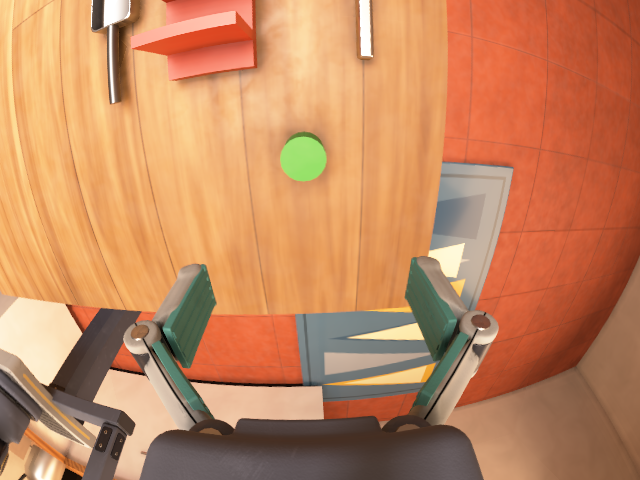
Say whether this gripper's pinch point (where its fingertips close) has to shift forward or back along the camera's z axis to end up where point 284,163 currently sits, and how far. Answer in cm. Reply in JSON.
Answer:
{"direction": "forward", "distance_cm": 15.3}

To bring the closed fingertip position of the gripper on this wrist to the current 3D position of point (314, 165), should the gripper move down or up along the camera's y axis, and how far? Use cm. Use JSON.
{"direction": "up", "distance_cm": 9.7}

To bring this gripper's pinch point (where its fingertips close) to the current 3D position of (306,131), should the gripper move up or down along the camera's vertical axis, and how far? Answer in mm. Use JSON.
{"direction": "up", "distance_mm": 146}

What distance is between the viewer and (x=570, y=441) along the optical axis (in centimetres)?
146.2

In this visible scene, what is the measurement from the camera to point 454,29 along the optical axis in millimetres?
823

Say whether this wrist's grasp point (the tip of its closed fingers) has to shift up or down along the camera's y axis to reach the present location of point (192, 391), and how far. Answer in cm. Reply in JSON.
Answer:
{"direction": "down", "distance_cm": 2.3}

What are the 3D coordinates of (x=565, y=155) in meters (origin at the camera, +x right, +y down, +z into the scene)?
(1.291, -0.444, 1.064)

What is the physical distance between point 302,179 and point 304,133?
5.3 cm

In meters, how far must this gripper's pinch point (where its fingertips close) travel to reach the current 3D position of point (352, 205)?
0.24

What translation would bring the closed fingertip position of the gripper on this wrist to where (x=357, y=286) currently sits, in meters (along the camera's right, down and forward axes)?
(0.062, 0.050, 0.289)

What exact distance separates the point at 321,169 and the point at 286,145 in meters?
0.04

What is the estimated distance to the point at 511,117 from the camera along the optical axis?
0.99m

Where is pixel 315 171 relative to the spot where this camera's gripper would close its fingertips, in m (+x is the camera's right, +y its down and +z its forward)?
(0.001, -0.092, 0.158)

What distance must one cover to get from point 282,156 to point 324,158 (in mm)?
43

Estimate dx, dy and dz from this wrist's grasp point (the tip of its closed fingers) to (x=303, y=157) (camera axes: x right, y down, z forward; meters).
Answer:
(-0.012, -0.105, 0.151)

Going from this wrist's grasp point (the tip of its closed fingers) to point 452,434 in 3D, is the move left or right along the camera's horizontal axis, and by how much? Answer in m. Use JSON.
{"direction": "right", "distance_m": 0.032}

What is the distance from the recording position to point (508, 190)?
1.14 m

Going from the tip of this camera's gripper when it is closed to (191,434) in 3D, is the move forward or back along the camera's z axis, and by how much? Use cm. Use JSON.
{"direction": "back", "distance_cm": 8.8}

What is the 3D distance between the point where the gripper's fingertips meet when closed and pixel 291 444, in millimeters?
91

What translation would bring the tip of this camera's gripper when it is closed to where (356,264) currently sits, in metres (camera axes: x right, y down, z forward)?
(0.057, 0.015, 0.270)
